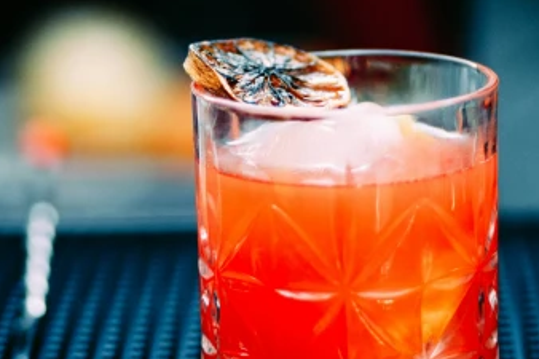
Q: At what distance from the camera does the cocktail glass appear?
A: approximately 20.3 inches
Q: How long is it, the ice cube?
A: approximately 1.8 inches
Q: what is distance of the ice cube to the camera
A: approximately 20.1 inches
